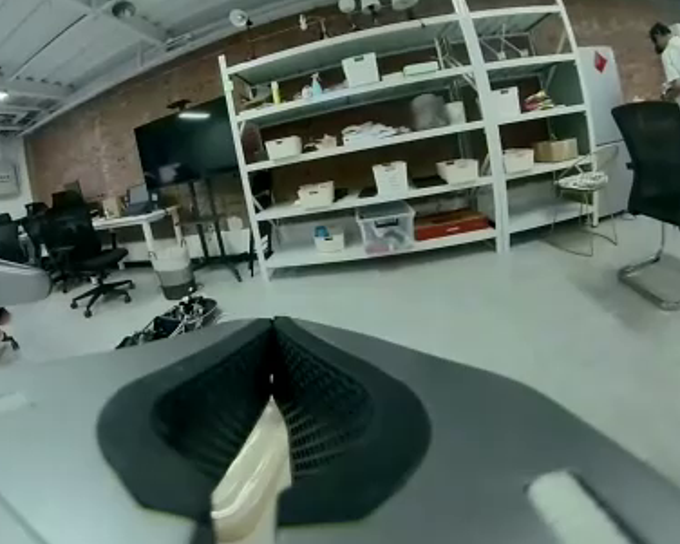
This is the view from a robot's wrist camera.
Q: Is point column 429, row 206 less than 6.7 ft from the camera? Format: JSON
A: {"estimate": false}
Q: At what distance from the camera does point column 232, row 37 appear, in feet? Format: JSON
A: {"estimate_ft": 7.0}
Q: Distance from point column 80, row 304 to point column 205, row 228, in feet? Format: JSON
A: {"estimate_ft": 5.5}
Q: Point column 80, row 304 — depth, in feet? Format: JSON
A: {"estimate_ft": 7.3}
